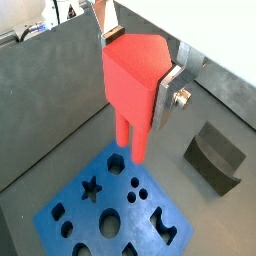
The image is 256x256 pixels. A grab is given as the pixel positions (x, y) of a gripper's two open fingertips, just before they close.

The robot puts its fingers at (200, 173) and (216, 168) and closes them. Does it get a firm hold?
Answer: Yes

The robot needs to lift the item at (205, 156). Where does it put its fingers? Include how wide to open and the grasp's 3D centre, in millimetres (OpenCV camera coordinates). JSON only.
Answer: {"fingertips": [[180, 148], [210, 153]], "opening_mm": 77, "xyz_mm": [180, 43, 400]}

